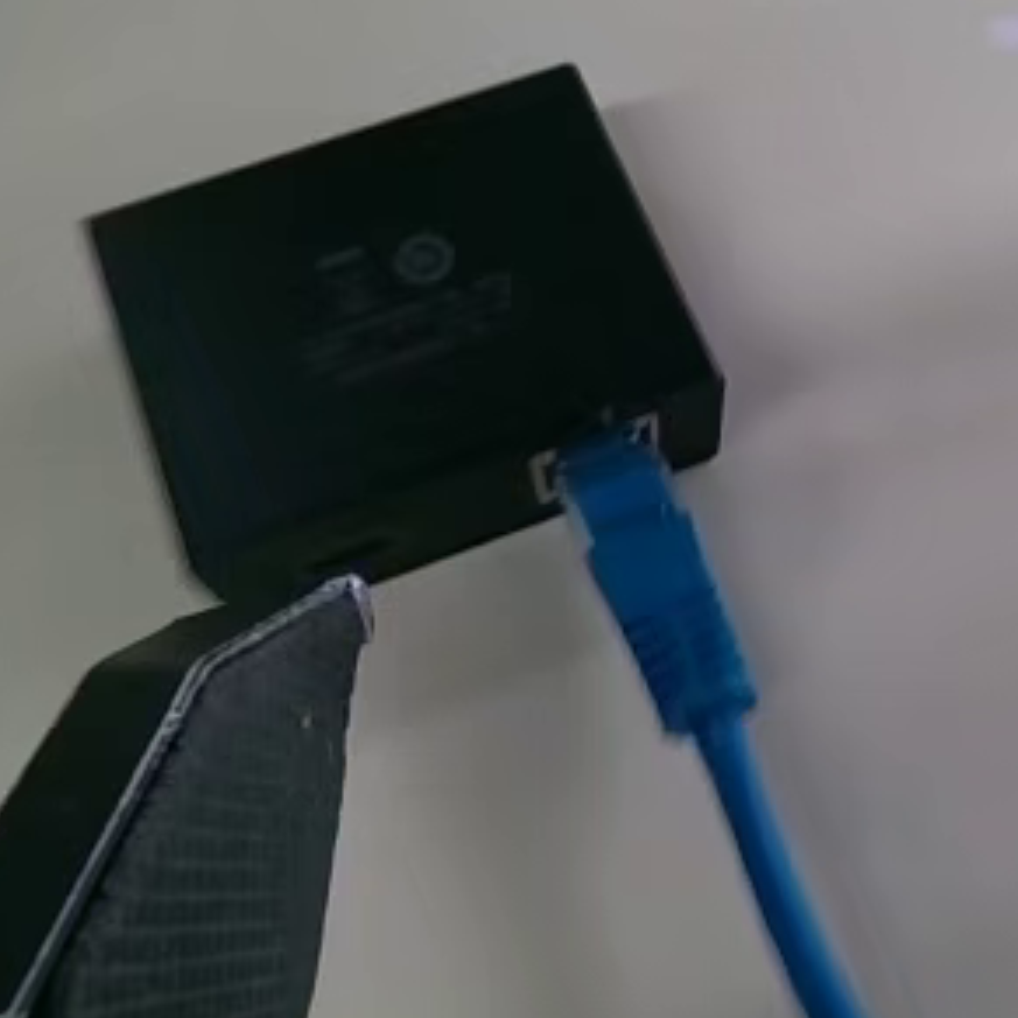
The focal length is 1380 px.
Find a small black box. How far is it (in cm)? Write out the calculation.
Pixel: (372, 316)
Edge pixels: (150, 426), (663, 261)
Size in the image = √((663 − 150)² + (426 − 261)²) = 539 px
Real size ≈ 5.5 cm
Depth = focal length × real size ÷ size in the image = 1380 × 5.5 ÷ 539 = 14.1 cm
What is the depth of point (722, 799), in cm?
12.9
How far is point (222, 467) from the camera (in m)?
0.13
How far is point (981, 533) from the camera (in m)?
0.15
